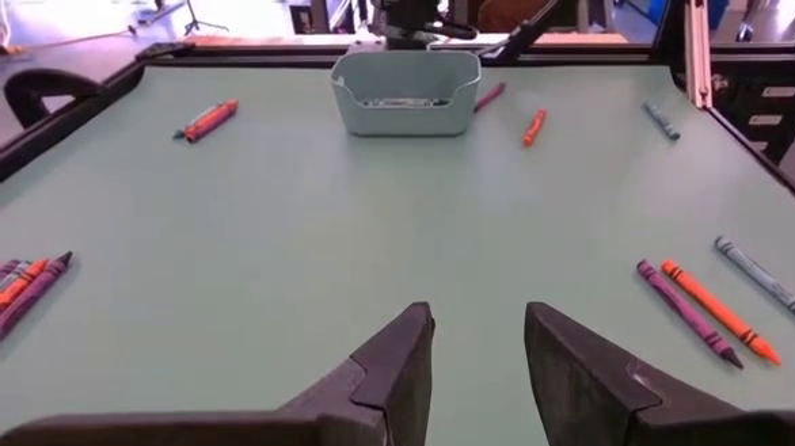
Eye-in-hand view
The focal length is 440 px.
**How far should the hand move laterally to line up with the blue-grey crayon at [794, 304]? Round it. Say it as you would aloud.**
twenty-two centimetres right

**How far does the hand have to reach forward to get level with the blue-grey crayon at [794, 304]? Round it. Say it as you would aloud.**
sixteen centimetres

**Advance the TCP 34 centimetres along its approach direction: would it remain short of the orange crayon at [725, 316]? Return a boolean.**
false

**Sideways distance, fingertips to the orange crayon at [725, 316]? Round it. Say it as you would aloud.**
seventeen centimetres right

